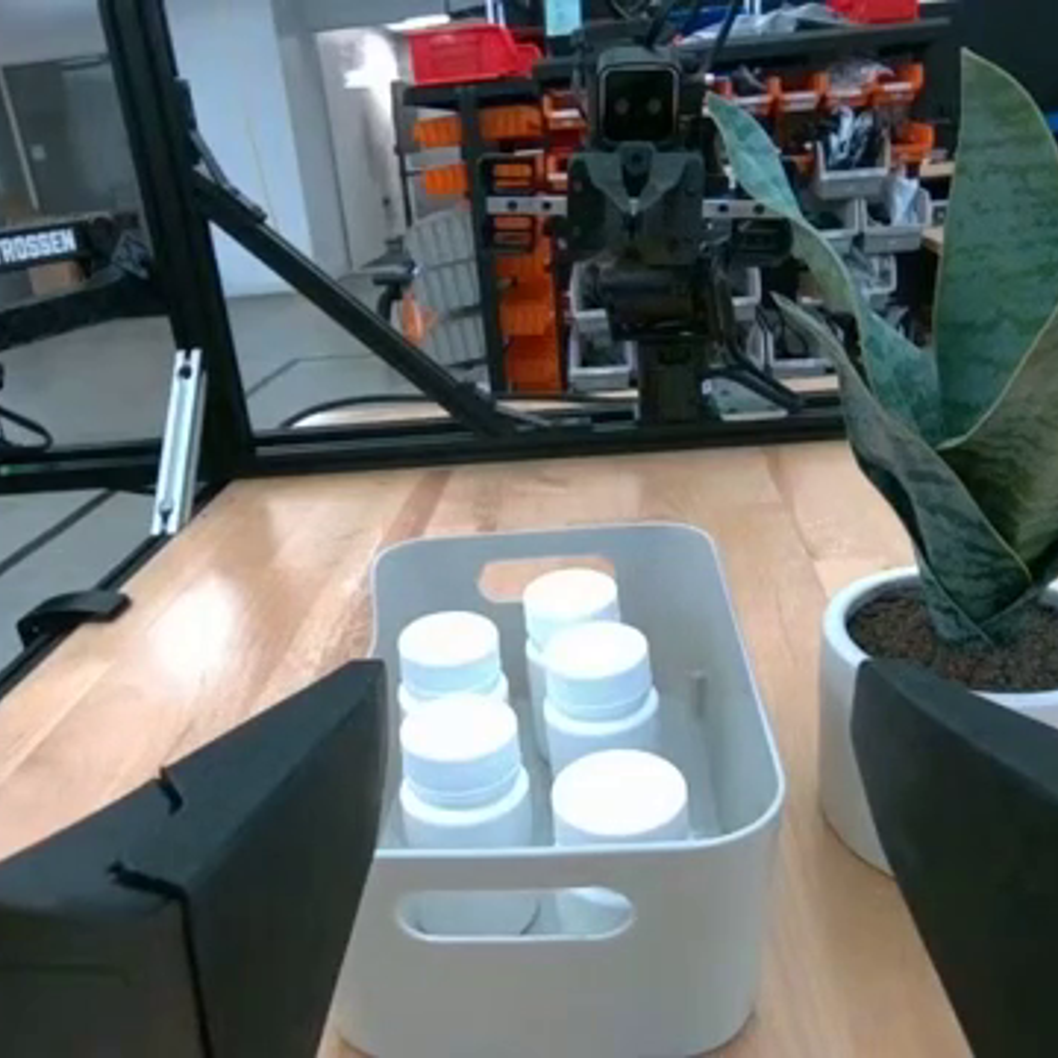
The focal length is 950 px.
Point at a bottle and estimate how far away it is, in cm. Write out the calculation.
Pixel: (601, 695)
Opposite edges: (545, 703), (652, 681)
Size in pixels = √((652 - 545)² + (703 - 681)²) = 109 px
Physical size ≈ 3.8 cm
Distance = focal length × physical size / size in pixels = 950 × 3.8 / 109 = 33.1 cm
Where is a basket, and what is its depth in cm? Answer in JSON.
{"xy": [642, 988], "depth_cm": 23.6}
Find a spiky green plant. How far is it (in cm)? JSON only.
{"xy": [1033, 430], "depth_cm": 23.2}
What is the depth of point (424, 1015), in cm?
24.8
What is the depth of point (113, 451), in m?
0.80
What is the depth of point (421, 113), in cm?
250.9
